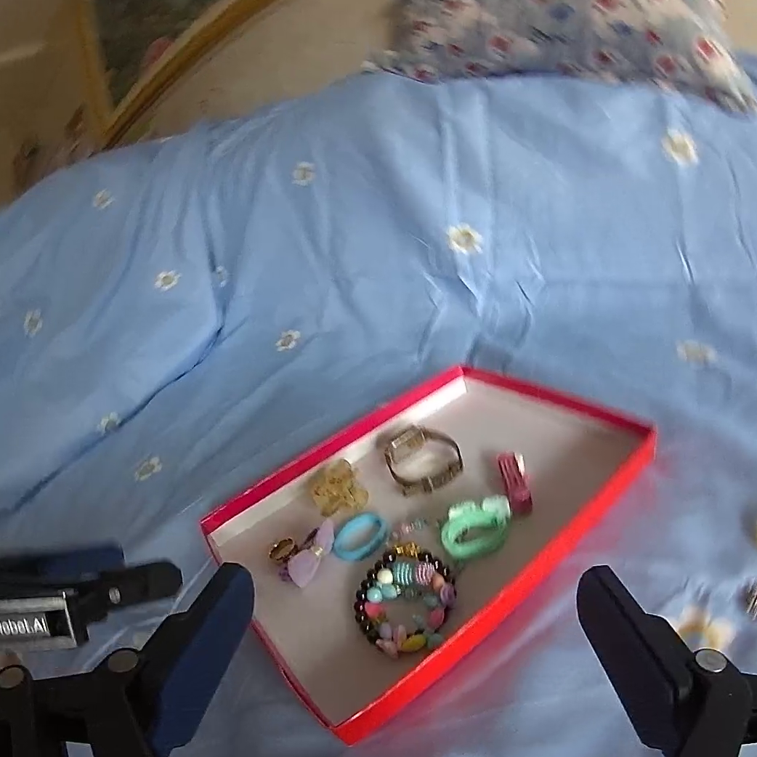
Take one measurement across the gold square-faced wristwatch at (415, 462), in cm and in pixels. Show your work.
Physical size ~ 6.2 cm
Edge pixels: (393, 478), (452, 438)
Apparent size = sqrt((452 - 393)**2 + (478 - 438)**2) = 71 px
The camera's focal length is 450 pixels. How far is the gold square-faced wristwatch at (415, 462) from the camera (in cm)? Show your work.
Distance from the camera = focal length * physical size / apparent size = 450 * 6.2 / 71 = 39.3 cm
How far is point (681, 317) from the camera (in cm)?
41.3
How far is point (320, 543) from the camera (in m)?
0.288
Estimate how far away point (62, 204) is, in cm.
63.6
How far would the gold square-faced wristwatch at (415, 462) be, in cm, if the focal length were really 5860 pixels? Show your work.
Distance from the camera = focal length * physical size / apparent size = 5860 * 6.2 / 71 = 511.7 cm
